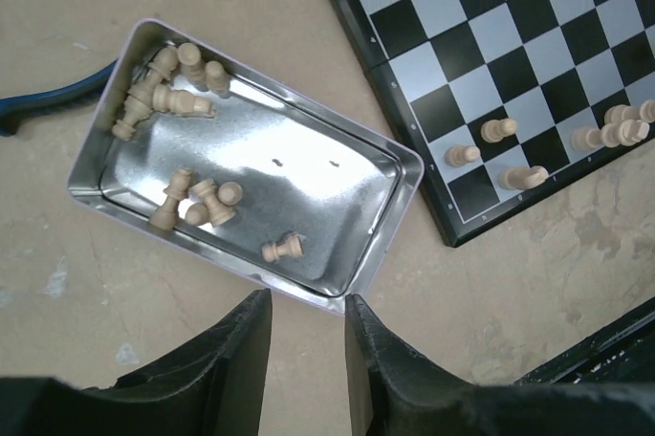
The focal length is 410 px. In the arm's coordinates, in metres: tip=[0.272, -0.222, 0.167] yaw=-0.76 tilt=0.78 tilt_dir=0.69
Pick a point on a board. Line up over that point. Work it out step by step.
Board: pixel (470, 62)
Spot straight below the gripper: (291, 253)
Error right in the image ≈ 0.127 m
Error up in the image ≈ 0.136 m
Image right, in the arm's axes = (cos(yaw), sin(yaw)) = (cos(-0.76), sin(-0.76)) = (0.725, -0.689)
Image up, in the arm's axes = (-sin(yaw), cos(yaw)) = (0.689, 0.725)
Move = error right * image right + error up * image up = 0.127 * (0.725, -0.689) + 0.136 * (0.689, 0.725) = (0.186, 0.011) m
New position = tip + move = (0.272, -0.222) + (0.186, 0.011) = (0.458, -0.211) m
Distance to move = sqrt(0.186^2 + 0.011^2) = 0.186 m
Lined up before the move (within 0.02 m)? 0.186 >= 0.02, so no
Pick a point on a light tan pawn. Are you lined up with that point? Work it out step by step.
Light tan pawn: pixel (288, 249)
Spot straight below the gripper: (291, 253)
Error right in the image ≈ -0.002 m
Error up in the image ≈ 0.002 m
Image right, in the arm's axes = (cos(yaw), sin(yaw)) = (cos(-0.76), sin(-0.76)) = (0.725, -0.689)
Image up, in the arm's axes = (-sin(yaw), cos(yaw)) = (0.689, 0.725)
Move = error right * image right + error up * image up = -0.002 * (0.725, -0.689) + 0.002 * (0.689, 0.725) = (0.000, 0.003) m
New position = tip + move = (0.272, -0.222) + (0.000, 0.003) = (0.272, -0.219) m
Distance to move = sqrt(0.000^2 + 0.003^2) = 0.003 m
Lined up (within 0.02 m)? 0.003 < 0.02, so yes
